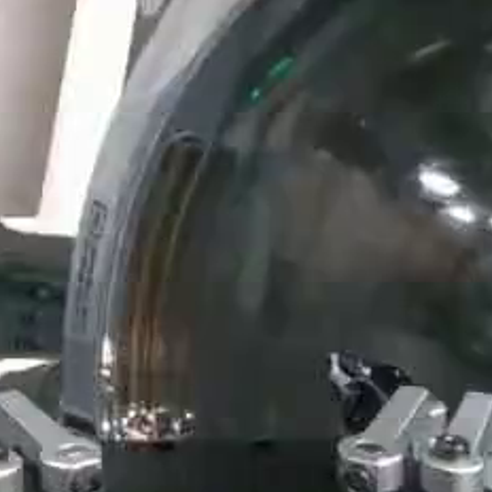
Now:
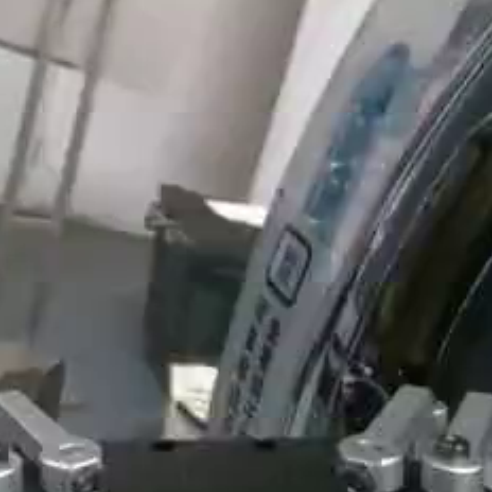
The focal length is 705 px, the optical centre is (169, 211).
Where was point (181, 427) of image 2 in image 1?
hidden
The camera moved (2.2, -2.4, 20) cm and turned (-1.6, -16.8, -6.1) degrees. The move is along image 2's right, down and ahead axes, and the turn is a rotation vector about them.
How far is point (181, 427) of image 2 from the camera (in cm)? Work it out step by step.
Same point in image 1: hidden, so can't triangulate
Depth by eye: about 97.1 cm
